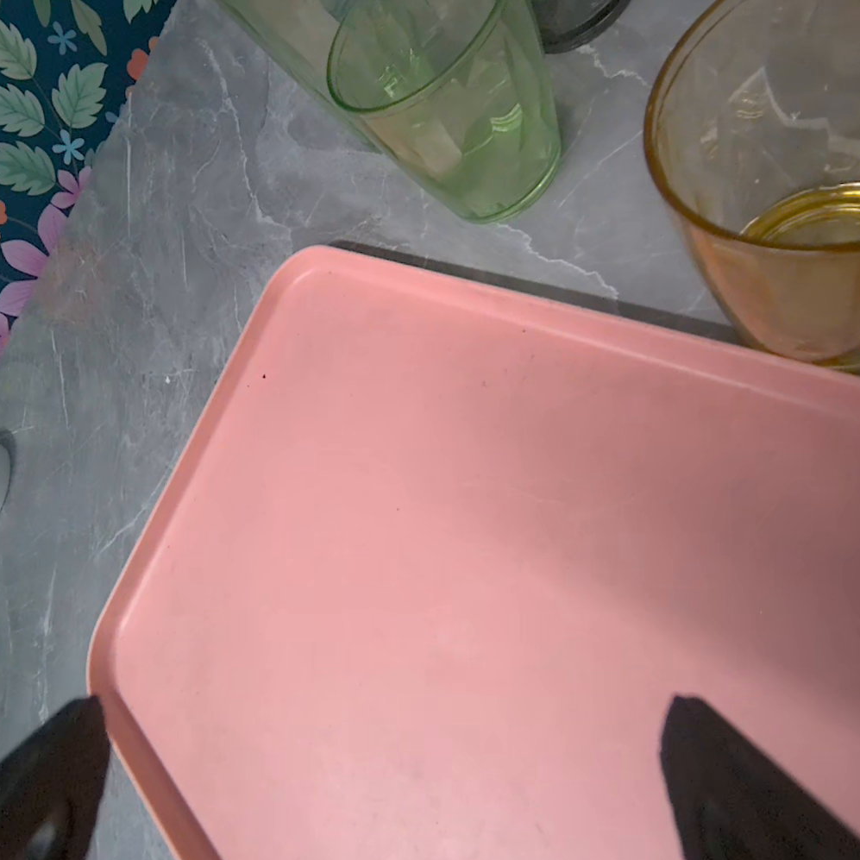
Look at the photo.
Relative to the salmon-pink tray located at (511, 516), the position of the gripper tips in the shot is lower.
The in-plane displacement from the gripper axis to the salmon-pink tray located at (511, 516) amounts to 6 cm right and 6 cm down.
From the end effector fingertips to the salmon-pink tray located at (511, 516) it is 15 cm.
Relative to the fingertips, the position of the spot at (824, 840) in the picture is lower.
